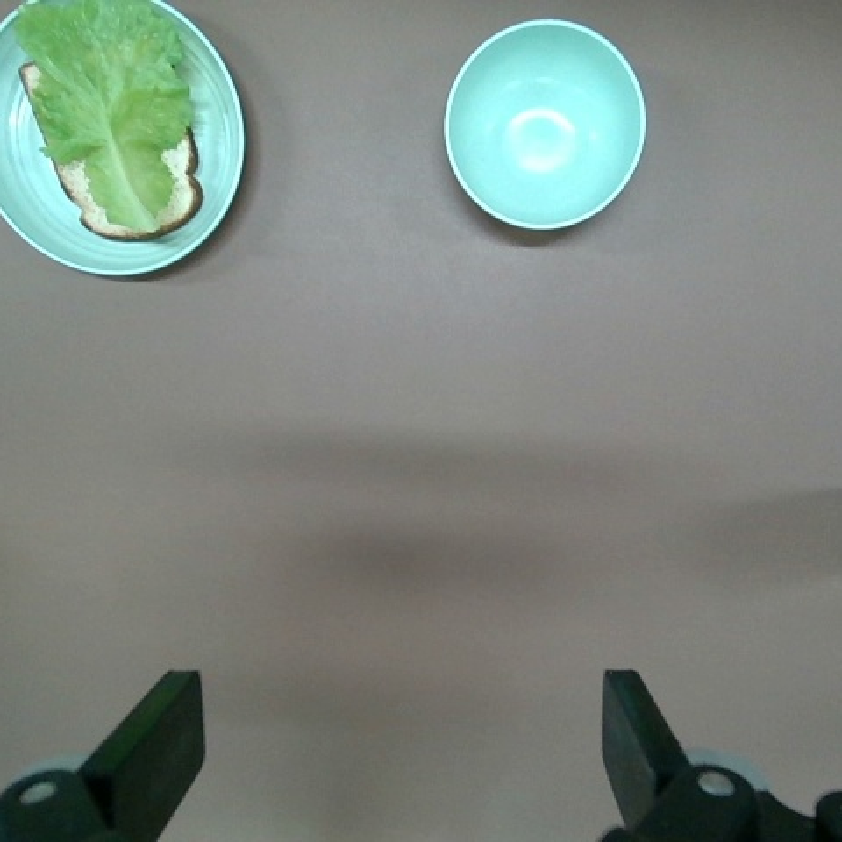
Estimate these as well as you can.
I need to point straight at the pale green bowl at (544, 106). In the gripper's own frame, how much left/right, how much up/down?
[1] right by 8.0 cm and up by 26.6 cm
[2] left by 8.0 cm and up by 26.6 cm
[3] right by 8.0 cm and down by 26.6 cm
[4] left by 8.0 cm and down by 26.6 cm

1

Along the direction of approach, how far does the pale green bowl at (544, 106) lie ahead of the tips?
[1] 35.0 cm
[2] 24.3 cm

1

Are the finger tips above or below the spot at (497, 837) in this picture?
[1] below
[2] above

2

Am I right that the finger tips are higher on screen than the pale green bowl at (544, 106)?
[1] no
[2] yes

1

